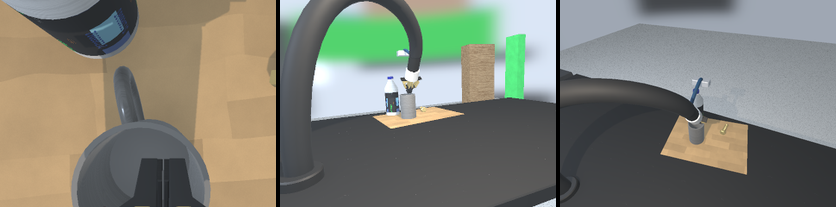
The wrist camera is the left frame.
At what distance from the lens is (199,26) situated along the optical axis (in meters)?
0.284

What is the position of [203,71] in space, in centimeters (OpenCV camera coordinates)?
(5.5, -2.6, 28.2)

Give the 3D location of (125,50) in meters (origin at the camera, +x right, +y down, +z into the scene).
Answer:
(-0.010, -0.043, 0.288)

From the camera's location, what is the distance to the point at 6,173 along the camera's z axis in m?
0.292

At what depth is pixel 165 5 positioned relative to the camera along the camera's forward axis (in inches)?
11.27

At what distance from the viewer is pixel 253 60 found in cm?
27.9

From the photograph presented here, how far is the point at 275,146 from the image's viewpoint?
0.275m

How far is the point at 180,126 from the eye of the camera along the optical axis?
28.2 centimetres

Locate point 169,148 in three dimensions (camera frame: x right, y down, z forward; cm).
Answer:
(2.6, 3.7, 27.8)

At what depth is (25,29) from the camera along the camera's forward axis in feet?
0.966

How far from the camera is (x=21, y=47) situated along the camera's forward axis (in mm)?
294

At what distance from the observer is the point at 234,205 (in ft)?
0.906
